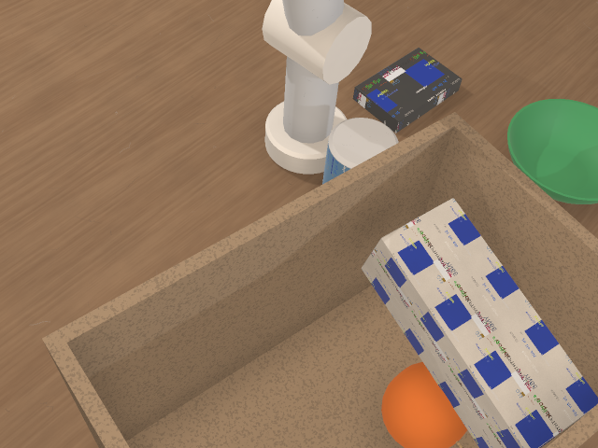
how far away is the bowl at <558, 148> from the camera in this shot
0.899 m.
how far away is the box at <406, 90> from the camera in this shot
0.918 m.
how far away is the spot at <466, 259> from the camera in this shot
0.587 m.
how far away is the spot at <518, 203> from the camera in this shot
0.593 m.
how far away is the spot at <423, 255> from the camera in this shot
0.583 m.
how far away is the spot at <66, 427> from the camera in this shot
0.668 m.
Say the depth of the spot at <553, 171>.
0.878 m.
